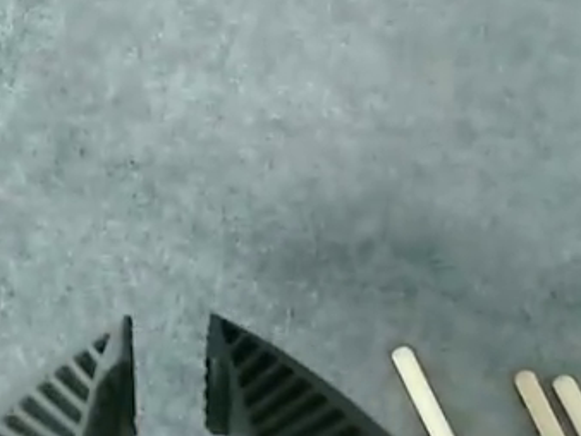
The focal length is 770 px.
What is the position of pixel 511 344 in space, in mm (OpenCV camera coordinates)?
(61, 35, 227)

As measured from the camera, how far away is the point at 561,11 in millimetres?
238

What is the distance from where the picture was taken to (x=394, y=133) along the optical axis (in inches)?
8.94

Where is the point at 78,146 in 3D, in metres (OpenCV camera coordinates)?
(-0.059, -0.020, 0.213)

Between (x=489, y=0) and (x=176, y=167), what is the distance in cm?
10.3

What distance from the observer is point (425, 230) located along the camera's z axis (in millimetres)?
226

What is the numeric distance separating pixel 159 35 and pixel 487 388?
0.136m

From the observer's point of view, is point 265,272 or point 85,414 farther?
point 265,272

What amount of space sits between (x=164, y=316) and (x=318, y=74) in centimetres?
8.2

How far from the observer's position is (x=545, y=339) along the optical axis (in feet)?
0.750

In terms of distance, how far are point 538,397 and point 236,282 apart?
89mm

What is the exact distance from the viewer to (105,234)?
0.696 ft

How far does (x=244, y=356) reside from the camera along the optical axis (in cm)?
12.2

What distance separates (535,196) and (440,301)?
0.134ft

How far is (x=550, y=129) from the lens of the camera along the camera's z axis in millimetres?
234

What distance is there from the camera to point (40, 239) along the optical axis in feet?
0.686

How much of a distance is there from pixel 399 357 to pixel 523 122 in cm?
7.7

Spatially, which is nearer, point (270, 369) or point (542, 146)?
point (270, 369)

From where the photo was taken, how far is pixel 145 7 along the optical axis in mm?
219

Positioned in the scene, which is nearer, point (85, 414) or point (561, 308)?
point (85, 414)

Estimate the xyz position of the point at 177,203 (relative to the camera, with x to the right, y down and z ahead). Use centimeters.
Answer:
(-3.2, -0.4, 21.6)
